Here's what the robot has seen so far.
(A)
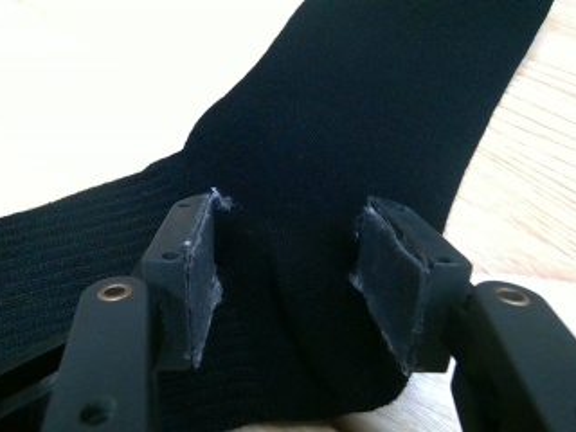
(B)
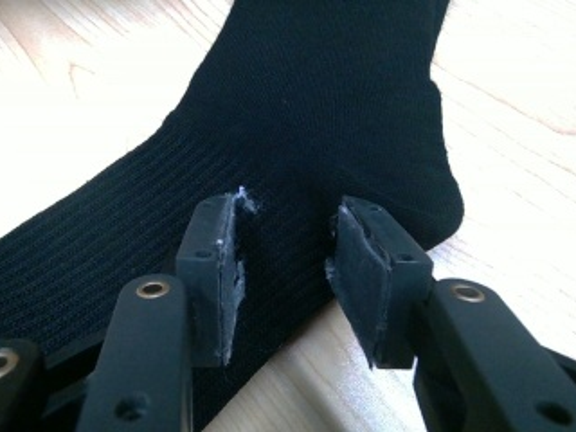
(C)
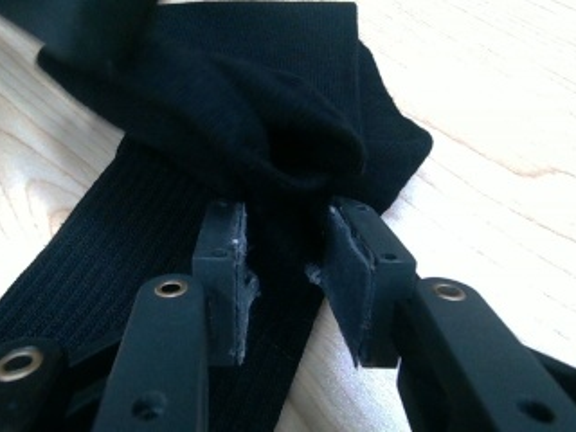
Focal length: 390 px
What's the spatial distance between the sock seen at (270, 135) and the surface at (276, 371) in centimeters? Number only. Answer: 5.5
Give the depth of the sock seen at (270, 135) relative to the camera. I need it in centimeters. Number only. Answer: 9.3
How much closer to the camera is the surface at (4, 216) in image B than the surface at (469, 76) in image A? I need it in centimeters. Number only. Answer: 2.3
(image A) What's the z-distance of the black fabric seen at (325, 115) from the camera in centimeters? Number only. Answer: 12.0
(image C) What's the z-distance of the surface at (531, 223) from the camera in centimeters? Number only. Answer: 12.8
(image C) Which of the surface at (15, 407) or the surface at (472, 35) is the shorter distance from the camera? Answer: surface at (15, 407)
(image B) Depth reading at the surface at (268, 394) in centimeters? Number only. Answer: 9.8
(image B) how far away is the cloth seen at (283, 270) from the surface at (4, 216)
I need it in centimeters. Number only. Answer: 9.1
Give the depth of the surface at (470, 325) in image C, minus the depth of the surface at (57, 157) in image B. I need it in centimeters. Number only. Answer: -6.4
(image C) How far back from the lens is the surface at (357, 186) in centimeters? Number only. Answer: 10.8
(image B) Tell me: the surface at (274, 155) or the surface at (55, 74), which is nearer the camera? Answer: surface at (274, 155)
